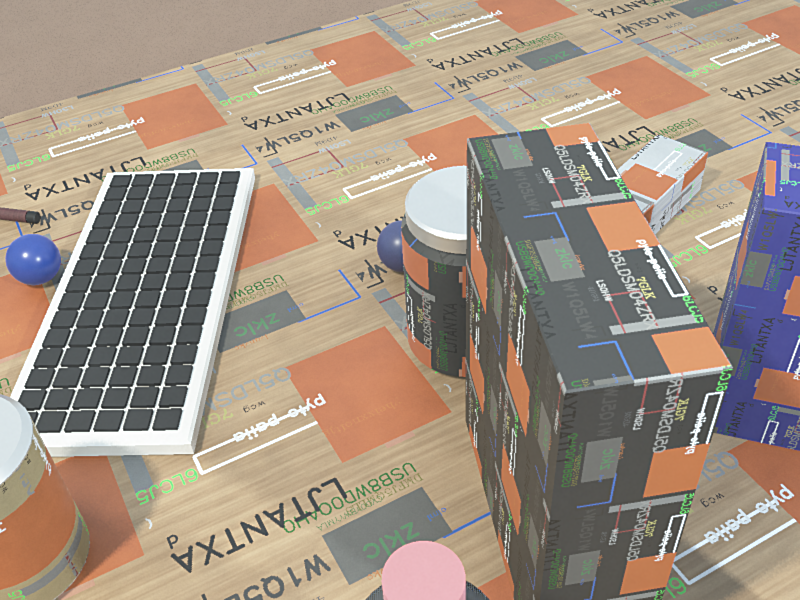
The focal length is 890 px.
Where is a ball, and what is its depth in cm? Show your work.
Location: (33, 259)
Edges: (33, 234), (33, 284)
Size in the image = 284 - 234 = 50 px
Real size ≈ 3.8 cm
Distance = focal length × real size / size in the image = 890 × 3.8 / 50 = 67.6 cm
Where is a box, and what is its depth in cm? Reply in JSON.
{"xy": [580, 370], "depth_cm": 31.8}
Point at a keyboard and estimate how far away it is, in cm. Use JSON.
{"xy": [138, 315], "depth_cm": 64.1}
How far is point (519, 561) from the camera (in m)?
0.450
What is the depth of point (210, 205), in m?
0.739
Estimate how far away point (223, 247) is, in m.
0.698
